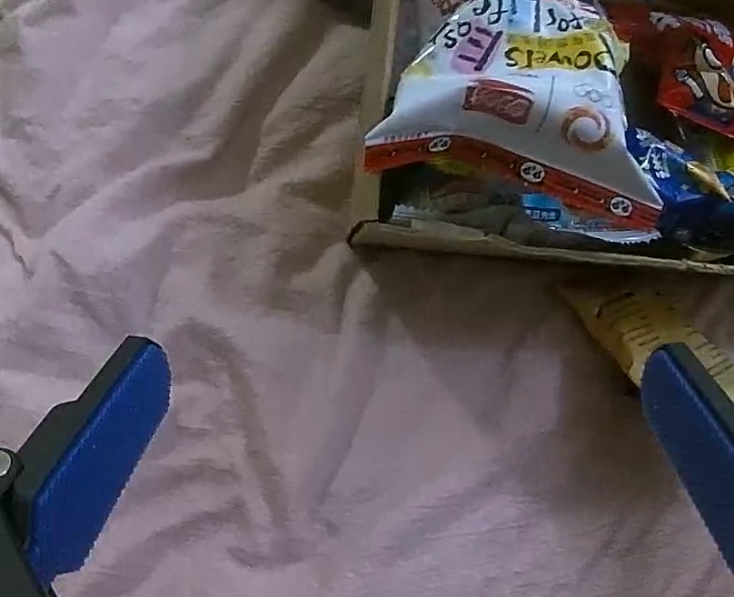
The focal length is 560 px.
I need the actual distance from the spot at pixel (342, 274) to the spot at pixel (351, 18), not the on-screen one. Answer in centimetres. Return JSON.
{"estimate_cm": 15.6}
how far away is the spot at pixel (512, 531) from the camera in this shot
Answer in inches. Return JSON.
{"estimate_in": 8.7}
